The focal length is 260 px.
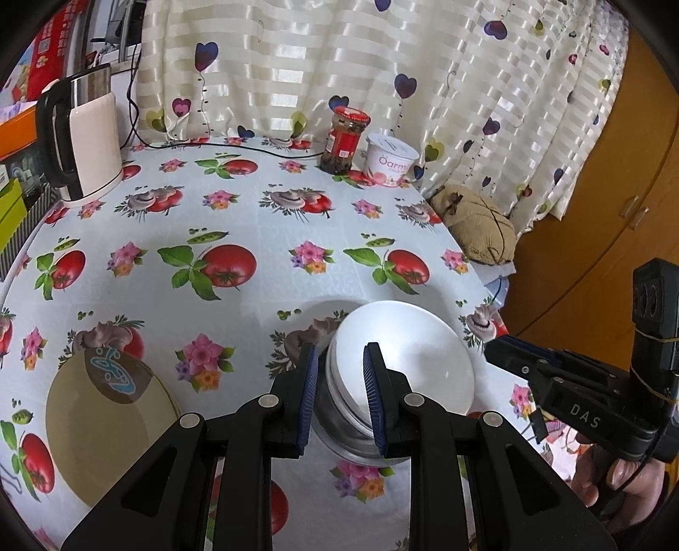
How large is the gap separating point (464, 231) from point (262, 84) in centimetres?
60.7

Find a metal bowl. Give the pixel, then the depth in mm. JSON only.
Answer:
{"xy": [340, 441], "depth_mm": 164}

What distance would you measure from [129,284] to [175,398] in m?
0.146

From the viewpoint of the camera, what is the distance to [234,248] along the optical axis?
30.3 cm

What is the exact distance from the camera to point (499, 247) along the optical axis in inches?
24.36

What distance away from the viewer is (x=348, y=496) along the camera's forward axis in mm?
168

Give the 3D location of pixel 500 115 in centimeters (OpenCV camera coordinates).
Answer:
(49.1, -51.0, 54.8)

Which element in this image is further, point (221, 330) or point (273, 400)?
point (221, 330)

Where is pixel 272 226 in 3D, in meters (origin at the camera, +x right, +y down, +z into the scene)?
(-0.089, -0.079, 0.344)

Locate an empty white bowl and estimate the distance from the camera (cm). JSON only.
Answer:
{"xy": [403, 360], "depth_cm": 18.6}

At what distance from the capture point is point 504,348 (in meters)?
0.151

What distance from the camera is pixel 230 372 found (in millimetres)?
213

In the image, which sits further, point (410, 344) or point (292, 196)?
point (292, 196)

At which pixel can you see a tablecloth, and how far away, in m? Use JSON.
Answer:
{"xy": [255, 254], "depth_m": 0.306}

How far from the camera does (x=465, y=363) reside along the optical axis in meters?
0.178

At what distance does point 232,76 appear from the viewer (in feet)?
1.158

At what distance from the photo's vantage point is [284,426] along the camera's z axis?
0.231 ft

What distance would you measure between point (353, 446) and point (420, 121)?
0.615m

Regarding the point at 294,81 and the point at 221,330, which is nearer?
the point at 221,330

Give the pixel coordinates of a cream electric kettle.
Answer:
(85, 136)

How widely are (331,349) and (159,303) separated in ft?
0.642
